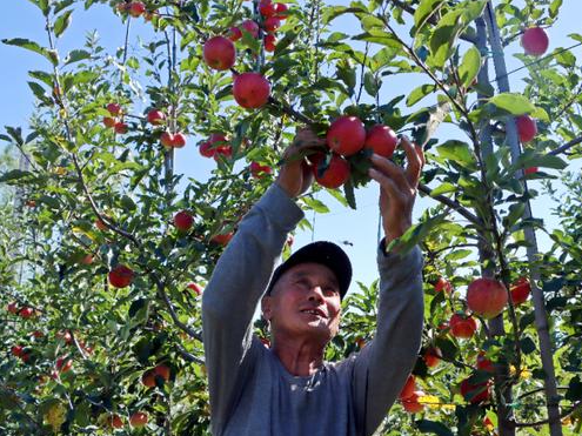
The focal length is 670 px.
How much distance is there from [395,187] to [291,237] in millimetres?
1381

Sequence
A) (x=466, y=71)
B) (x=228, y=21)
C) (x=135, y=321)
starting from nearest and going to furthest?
(x=466, y=71), (x=228, y=21), (x=135, y=321)

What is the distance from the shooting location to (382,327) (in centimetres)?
161

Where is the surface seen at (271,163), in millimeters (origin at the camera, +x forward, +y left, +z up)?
(2368, 69, 191)

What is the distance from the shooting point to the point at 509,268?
5.19 feet

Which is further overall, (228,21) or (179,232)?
(179,232)

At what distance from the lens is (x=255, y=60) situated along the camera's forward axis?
178 centimetres

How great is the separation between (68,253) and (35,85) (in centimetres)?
72

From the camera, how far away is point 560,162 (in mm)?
1184

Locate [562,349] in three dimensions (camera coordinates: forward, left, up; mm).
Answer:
(1999, -835, -405)

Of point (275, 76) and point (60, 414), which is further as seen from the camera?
point (60, 414)

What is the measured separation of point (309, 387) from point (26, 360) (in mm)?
2331

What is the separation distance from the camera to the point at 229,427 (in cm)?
167

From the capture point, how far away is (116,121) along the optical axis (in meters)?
3.59

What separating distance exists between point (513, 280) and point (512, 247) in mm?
267

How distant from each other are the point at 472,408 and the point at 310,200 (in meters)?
1.04

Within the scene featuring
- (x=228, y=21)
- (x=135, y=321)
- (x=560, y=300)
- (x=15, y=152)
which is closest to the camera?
(x=560, y=300)

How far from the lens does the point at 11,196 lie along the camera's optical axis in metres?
4.87

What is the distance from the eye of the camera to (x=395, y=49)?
4.94ft

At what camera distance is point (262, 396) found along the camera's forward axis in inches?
64.9

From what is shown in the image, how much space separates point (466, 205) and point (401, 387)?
529mm

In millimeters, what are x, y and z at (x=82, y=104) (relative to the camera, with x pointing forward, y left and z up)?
(2994, 908, 499)
